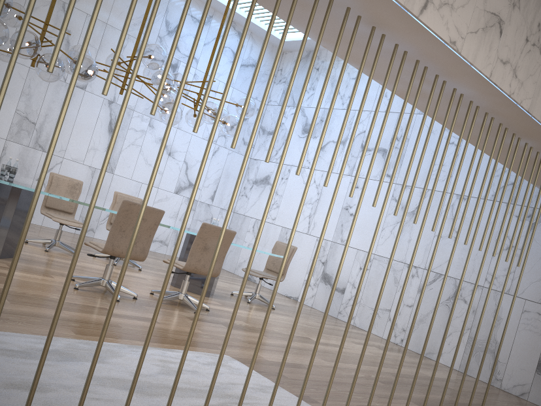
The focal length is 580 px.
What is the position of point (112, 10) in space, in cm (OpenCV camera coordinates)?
(-281, -342, 1028)

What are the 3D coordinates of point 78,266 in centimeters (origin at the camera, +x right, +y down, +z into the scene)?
(-236, 78, 709)

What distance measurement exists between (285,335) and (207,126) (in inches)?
245

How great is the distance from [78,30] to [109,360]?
7.74m

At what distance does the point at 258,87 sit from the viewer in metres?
12.7

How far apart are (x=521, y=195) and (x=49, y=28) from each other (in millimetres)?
7889

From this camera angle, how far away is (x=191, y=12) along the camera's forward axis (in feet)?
37.1

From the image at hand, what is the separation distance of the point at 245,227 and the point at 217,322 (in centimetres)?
618

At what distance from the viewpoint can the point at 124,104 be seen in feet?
8.16

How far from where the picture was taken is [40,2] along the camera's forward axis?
9.49m

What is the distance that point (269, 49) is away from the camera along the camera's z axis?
12689 millimetres

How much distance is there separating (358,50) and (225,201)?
8.77m

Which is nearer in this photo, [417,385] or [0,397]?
[0,397]

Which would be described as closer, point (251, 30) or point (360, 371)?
point (360, 371)

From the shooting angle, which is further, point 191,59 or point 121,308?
point 121,308

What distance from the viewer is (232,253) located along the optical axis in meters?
12.5

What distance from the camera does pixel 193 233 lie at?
669 cm

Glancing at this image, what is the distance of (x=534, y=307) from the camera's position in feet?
25.4

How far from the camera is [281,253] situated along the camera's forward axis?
8482mm

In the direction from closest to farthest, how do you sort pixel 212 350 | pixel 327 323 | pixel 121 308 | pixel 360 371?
pixel 212 350, pixel 121 308, pixel 360 371, pixel 327 323

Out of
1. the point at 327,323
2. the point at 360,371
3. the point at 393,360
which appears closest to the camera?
the point at 360,371

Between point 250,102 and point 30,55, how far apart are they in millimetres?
2940

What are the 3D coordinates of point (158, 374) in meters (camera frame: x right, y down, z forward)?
(-0.72, 1.11, 3.73)
